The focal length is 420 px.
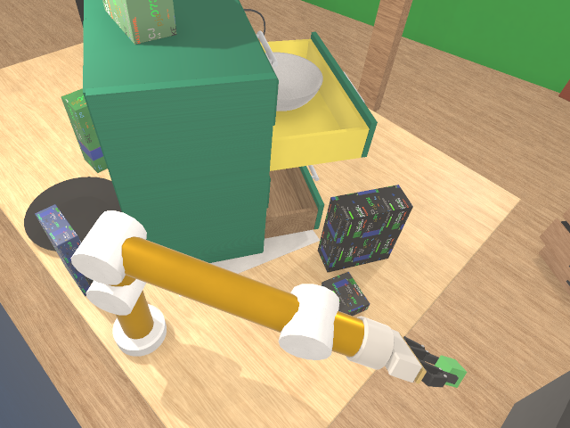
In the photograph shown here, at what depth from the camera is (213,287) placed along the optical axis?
0.554m

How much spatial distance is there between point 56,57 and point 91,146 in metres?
0.598

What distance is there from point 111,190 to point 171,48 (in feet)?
1.590

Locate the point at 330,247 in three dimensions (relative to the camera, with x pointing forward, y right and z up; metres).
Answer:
(0.877, 0.096, -0.070)

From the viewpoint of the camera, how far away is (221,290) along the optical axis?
0.554 meters

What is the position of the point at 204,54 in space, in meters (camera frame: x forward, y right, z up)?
(0.636, -0.123, 0.242)

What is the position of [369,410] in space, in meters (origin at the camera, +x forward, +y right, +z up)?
(1.605, 0.323, -0.754)

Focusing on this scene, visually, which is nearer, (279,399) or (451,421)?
(279,399)

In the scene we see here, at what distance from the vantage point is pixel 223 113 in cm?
63.0

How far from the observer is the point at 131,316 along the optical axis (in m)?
0.696

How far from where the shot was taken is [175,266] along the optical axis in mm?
559

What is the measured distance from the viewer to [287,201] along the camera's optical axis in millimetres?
1030

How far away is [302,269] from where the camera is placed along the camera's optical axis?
928 millimetres

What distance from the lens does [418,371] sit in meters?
0.567

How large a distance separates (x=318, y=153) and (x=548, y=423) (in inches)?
43.75

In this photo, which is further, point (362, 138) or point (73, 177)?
point (73, 177)

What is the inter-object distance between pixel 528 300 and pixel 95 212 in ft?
6.355

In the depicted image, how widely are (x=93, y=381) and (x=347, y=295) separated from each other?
121.7 centimetres

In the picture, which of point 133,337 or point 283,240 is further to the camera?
point 283,240

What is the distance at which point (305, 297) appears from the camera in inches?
22.22

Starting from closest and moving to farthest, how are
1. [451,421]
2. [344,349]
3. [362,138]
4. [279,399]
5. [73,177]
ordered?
1. [344,349]
2. [279,399]
3. [362,138]
4. [73,177]
5. [451,421]

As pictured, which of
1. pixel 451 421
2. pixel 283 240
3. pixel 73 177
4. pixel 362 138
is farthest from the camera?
pixel 451 421

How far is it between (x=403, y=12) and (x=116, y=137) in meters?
2.212
